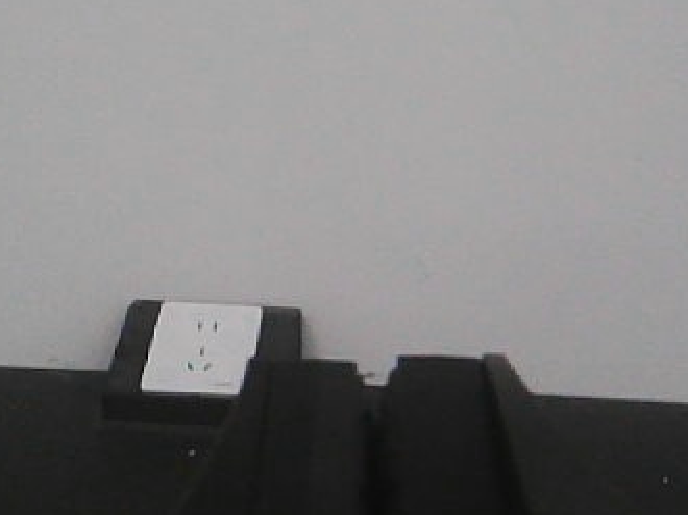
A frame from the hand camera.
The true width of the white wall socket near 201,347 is 8.4 centimeters.
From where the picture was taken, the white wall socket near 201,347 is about 82.9 centimeters away.
